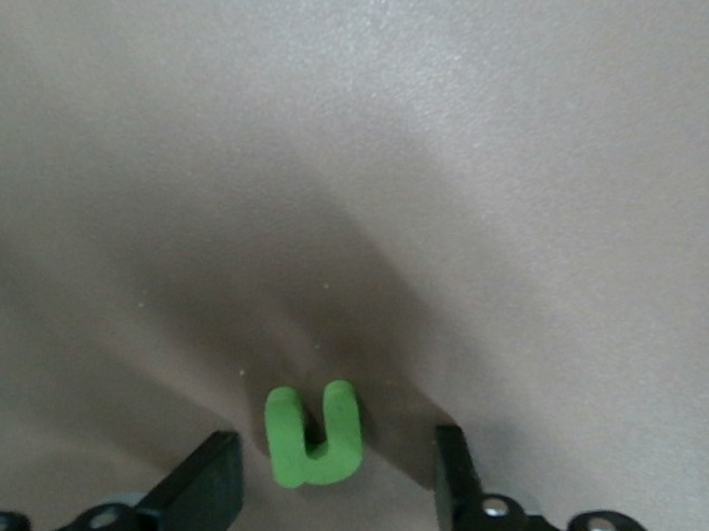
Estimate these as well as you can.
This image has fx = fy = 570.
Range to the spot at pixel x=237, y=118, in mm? around 135 mm
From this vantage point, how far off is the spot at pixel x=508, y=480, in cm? around 15.8 cm
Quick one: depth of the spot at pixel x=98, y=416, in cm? around 15.0 cm
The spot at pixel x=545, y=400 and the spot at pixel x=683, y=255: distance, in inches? around 2.1 in
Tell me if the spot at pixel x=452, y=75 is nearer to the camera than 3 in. no
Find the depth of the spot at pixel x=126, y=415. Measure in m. around 0.150 m
